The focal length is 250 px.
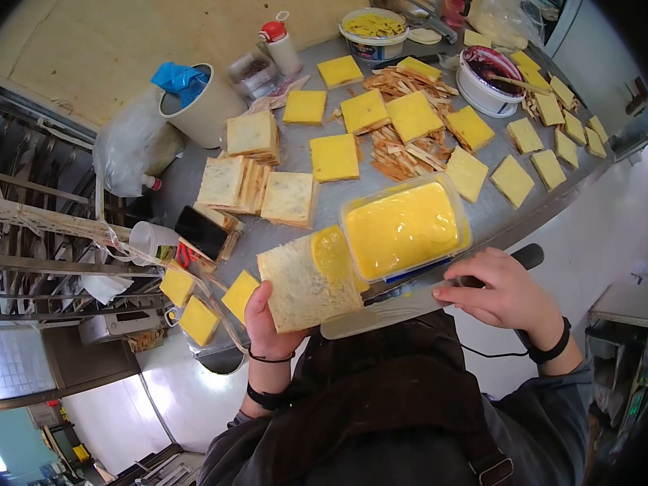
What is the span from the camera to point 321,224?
0.584m

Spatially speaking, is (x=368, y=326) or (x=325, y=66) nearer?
(x=368, y=326)

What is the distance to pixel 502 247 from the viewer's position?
512 mm

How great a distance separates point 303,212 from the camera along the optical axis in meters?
0.522

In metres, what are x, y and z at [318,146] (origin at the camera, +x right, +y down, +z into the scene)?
(-0.011, -0.232, 0.568)

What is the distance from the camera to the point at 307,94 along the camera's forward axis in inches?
23.18

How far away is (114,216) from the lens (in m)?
0.592

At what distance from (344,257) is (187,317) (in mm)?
545

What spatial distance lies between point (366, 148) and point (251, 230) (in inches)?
13.80

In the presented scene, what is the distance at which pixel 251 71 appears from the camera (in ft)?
2.070

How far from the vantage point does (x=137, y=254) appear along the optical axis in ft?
1.716

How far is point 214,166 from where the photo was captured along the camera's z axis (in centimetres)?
50.2

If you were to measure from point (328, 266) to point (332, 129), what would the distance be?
0.441 m

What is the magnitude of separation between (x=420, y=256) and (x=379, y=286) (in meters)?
0.117

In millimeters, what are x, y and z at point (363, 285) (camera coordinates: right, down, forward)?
(88, 94, 540)

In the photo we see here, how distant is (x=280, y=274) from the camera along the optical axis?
297 millimetres

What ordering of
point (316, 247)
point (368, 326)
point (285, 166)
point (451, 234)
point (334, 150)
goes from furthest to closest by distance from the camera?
1. point (285, 166)
2. point (334, 150)
3. point (451, 234)
4. point (316, 247)
5. point (368, 326)

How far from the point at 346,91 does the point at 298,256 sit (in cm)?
55.6

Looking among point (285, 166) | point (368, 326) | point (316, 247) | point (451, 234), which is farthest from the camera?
point (285, 166)

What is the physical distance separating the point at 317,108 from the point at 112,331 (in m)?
1.430

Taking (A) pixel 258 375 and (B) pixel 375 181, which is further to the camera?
(B) pixel 375 181

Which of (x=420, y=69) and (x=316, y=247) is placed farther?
(x=420, y=69)

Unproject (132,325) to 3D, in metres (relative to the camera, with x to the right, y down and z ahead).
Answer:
(-1.107, 0.476, 1.073)
